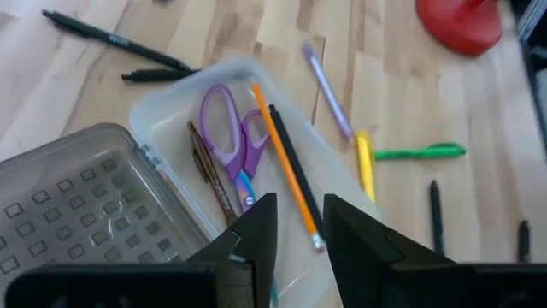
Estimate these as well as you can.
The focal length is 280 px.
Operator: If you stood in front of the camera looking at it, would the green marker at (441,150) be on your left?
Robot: Yes.
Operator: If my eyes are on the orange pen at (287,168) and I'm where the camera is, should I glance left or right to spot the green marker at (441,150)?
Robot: Right.
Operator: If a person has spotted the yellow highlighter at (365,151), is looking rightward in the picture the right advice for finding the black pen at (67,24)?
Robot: No.
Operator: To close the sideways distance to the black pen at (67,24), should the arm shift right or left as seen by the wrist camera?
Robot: Left.
